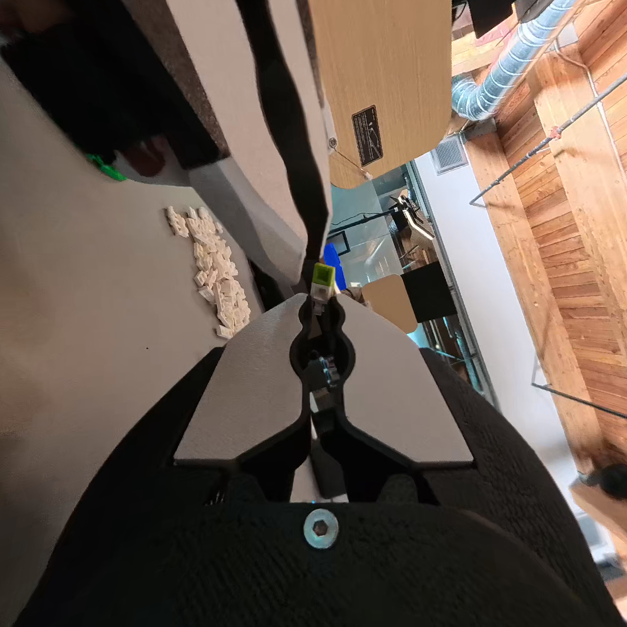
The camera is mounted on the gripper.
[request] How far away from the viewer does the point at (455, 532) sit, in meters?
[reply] Approx. 0.048 m.
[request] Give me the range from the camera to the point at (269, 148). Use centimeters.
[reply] Approx. 9.0 cm.
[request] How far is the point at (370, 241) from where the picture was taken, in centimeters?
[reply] Approx. 392.4 cm.
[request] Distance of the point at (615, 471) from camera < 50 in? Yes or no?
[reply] No.
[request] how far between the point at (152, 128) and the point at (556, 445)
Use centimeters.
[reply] Approx. 507.9 cm.
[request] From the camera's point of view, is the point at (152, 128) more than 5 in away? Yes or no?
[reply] No.
